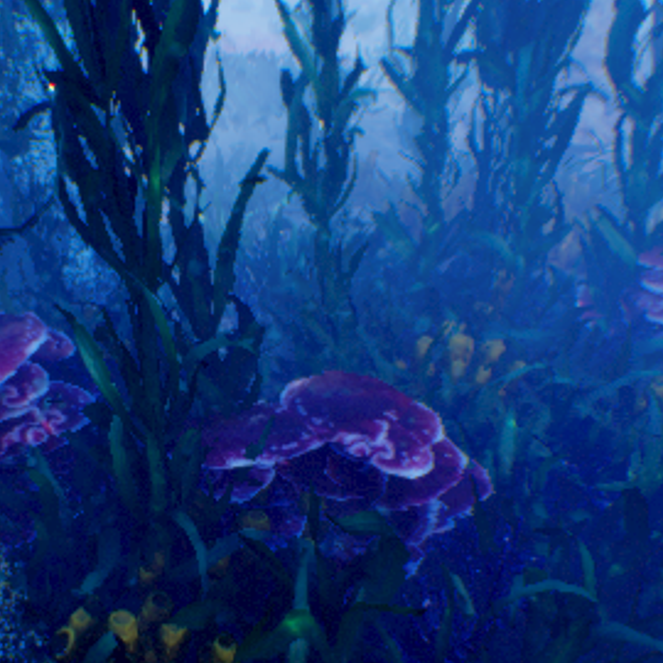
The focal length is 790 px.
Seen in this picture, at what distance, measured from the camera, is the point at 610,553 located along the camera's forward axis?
5.25 m

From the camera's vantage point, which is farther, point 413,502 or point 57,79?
point 413,502

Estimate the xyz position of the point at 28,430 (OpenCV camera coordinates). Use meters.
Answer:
(-1.81, 0.59, 4.43)

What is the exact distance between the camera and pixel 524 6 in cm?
702

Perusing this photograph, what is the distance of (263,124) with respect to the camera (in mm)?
13816

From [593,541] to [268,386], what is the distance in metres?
2.86

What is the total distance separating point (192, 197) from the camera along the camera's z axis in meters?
11.3

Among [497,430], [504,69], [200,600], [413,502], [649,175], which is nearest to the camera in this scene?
[200,600]

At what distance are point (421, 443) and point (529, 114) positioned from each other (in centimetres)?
435

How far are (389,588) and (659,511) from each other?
2.73 m

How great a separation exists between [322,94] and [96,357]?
2753 millimetres

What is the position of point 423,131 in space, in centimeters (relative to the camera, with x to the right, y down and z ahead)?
(73, -170, 766)

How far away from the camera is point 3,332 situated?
4465 millimetres

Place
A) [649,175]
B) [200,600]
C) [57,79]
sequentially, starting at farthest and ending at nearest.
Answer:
[649,175] → [200,600] → [57,79]

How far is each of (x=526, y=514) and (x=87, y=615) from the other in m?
3.04

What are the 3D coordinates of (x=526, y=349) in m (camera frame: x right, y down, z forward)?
(1.72, 0.24, 7.74)

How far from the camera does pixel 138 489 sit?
3780mm

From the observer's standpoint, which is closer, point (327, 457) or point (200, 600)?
point (200, 600)

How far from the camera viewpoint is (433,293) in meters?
7.42

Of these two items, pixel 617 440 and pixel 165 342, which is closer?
pixel 165 342

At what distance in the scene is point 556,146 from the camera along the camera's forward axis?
743 centimetres

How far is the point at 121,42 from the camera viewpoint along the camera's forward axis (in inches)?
108

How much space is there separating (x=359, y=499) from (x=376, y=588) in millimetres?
691
